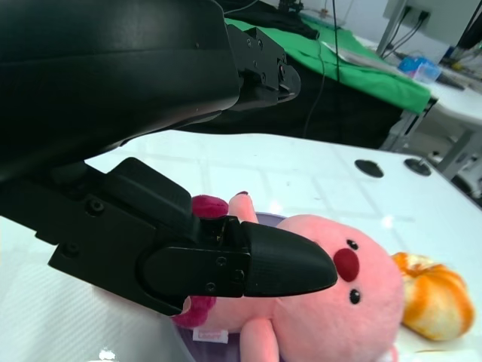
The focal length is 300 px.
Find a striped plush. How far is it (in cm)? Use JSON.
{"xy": [433, 302], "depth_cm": 29.6}
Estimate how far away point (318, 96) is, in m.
0.83
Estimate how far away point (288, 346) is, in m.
0.19
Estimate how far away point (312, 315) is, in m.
0.19
